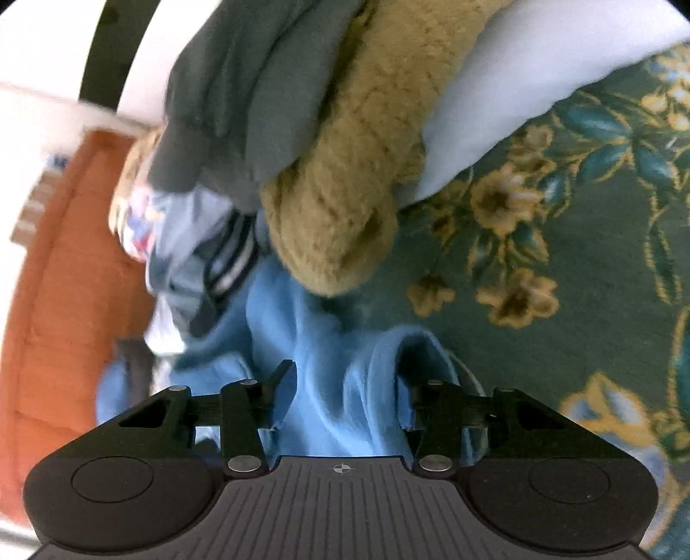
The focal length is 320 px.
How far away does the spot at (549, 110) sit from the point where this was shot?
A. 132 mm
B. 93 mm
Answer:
A
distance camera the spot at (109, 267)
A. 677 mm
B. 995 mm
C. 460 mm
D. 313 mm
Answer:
B
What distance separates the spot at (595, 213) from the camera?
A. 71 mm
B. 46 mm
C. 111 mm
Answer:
C
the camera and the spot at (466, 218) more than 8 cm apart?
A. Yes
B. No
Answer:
A
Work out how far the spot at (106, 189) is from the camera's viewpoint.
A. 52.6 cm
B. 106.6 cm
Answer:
B
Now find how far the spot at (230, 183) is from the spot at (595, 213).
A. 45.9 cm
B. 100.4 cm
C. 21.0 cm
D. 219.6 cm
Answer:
C
